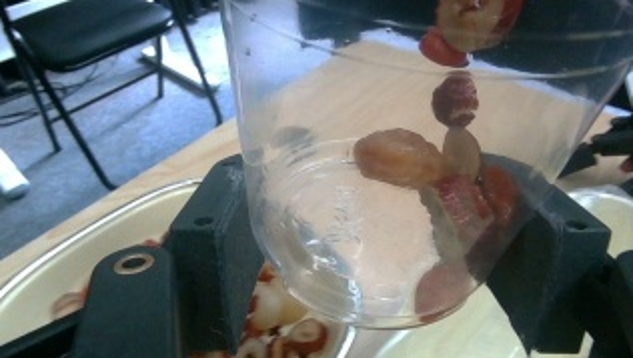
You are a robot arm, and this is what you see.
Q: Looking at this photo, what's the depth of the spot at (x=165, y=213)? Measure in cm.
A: 23.6 cm or so.
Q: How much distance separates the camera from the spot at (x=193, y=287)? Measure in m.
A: The spot at (x=193, y=287) sits about 0.079 m away.
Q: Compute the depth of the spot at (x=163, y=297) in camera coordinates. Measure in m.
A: 0.063 m or so.
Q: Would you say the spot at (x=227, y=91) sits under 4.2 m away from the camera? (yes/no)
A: Yes.
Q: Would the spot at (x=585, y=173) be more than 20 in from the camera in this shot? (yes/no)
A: No.
